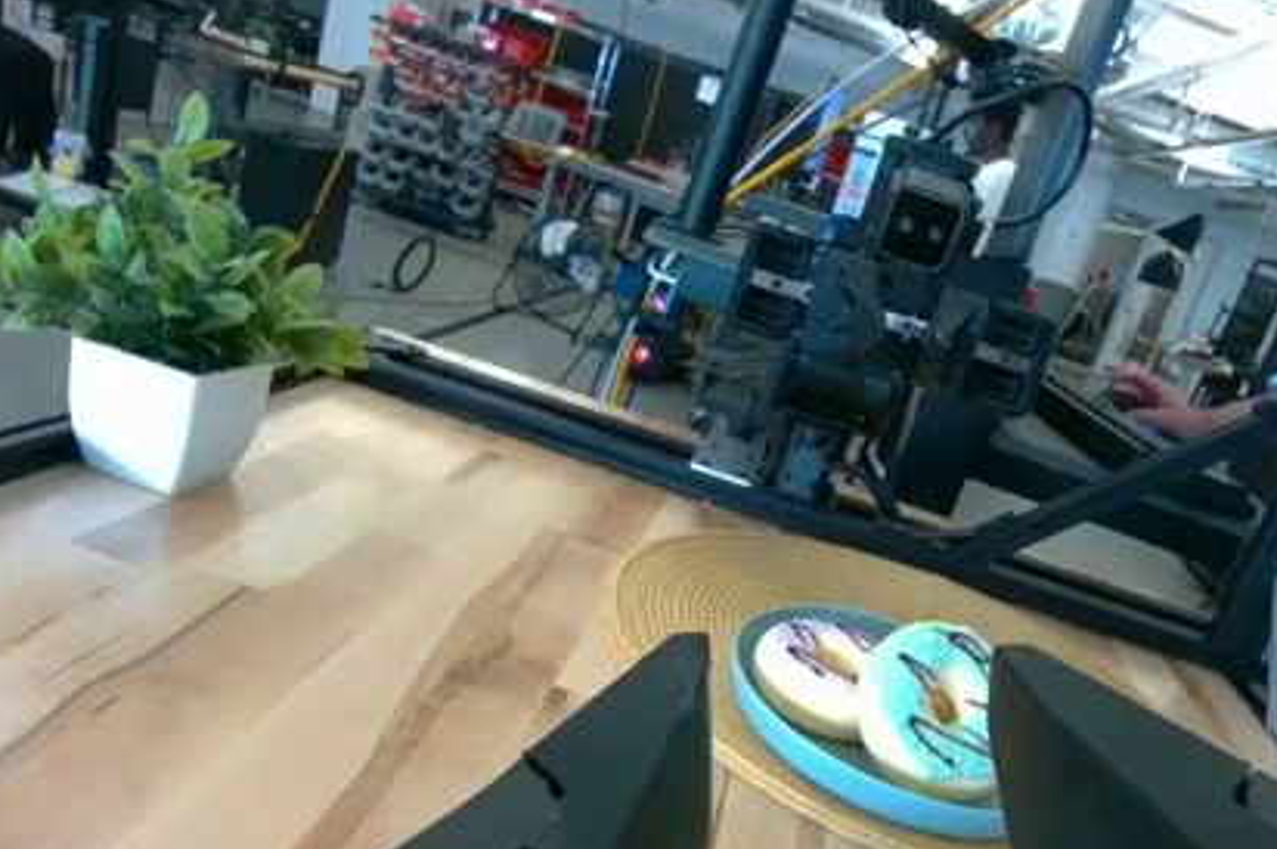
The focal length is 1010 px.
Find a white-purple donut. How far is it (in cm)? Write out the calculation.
Position in the image: (810, 652)
Edges: (754, 667), (858, 685)
Span in the image = √((858 − 754)² + (685 − 667)²) = 106 px
Physical span ≈ 4.7 cm
Depth = focal length × physical span / span in the image = 1010 × 4.7 / 106 = 44.8 cm
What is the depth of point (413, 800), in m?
0.302
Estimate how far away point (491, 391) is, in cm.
65.2
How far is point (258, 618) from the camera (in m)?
0.355
